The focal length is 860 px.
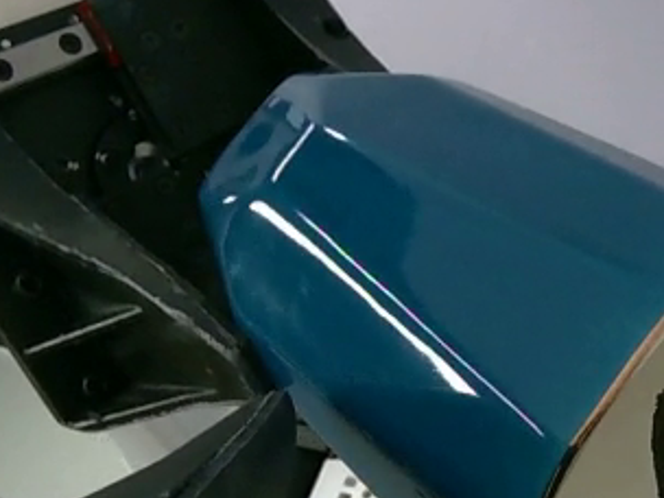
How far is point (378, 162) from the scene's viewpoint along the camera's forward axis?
0.491 ft

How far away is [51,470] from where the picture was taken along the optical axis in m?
2.639

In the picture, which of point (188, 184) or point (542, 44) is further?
point (542, 44)

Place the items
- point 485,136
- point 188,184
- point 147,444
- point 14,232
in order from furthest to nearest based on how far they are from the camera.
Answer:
point 147,444 → point 188,184 → point 14,232 → point 485,136

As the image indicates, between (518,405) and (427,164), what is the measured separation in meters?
0.047

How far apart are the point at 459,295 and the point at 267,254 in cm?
4.3

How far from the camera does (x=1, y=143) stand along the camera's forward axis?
0.685ft

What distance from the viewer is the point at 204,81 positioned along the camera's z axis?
25.8 cm

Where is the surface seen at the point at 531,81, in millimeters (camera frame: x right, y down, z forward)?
(145, -121, 615)

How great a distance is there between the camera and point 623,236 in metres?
0.122

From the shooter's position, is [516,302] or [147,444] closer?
[516,302]

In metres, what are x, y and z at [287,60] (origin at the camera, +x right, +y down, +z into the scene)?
(-0.012, -0.054, 0.255)

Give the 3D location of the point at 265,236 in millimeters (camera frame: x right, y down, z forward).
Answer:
(-11, -2, 158)

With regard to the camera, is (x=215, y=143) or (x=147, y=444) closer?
(x=215, y=143)

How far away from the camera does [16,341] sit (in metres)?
0.220

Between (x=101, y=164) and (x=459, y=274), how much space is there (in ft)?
0.485

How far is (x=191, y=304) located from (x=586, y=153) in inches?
3.36

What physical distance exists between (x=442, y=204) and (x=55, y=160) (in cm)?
14.5

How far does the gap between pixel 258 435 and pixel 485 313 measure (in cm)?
3.8

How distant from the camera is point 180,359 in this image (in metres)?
0.191

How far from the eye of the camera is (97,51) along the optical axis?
0.252 meters

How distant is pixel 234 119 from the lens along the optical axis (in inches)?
10.23

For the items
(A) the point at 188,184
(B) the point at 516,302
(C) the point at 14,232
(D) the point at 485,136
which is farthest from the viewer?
(A) the point at 188,184
